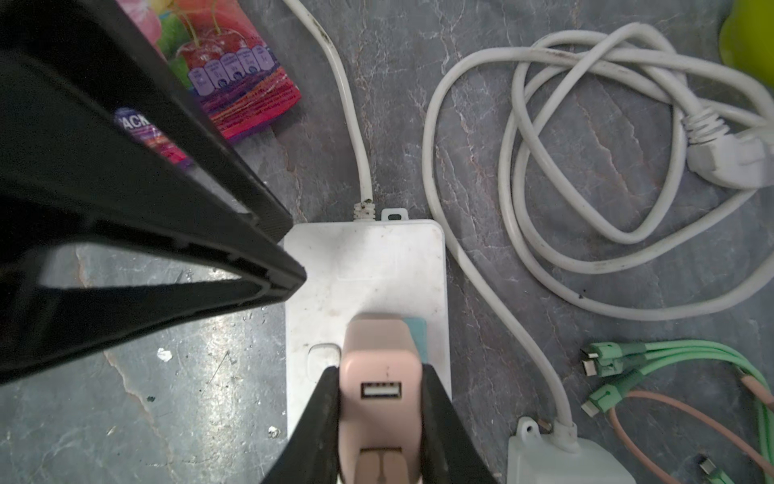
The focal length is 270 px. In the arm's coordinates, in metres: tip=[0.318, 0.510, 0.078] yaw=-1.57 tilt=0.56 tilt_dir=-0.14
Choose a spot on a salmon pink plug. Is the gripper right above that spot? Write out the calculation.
Salmon pink plug: at (378, 351)
Spot straight below the gripper: (382, 388)
Offset right in the picture ≈ -0.003 m
Offset up in the picture ≈ 0.015 m
Picture right, in the arm's axes = (cos(yaw), sin(yaw)) = (cos(-1.57), sin(-1.57)) = (0.001, -1.000)
Picture up, in the arm's axes = (-sin(yaw), cos(yaw)) = (1.000, 0.001)
Move = offset right × picture right + offset up × picture up = -0.003 × (0.001, -1.000) + 0.015 × (1.000, 0.001) = (0.015, 0.003) m
New position = tip + move = (0.318, 0.510) + (0.015, 0.003) = (0.333, 0.513) m
Length of the move = √(0.015² + 0.003²) = 0.015 m
Lined up (within 0.02 m)? 0.015 < 0.02, so yes
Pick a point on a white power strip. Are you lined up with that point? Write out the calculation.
White power strip: at (364, 260)
Spot straight below the gripper: (382, 388)
Offset right in the picture ≈ -0.006 m
Offset up in the picture ≈ 0.042 m
Picture right, in the arm's axes = (cos(yaw), sin(yaw)) = (cos(-1.57), sin(-1.57)) = (0.001, -1.000)
Picture up, in the arm's axes = (-sin(yaw), cos(yaw)) = (1.000, 0.001)
Move = offset right × picture right + offset up × picture up = -0.006 × (0.001, -1.000) + 0.042 × (1.000, 0.001) = (0.042, 0.006) m
New position = tip + move = (0.318, 0.510) + (0.042, 0.006) = (0.360, 0.516) m
Length of the move = √(0.042² + 0.006²) = 0.042 m
Lined up (within 0.02 m)? 0.042 ≥ 0.02, so no
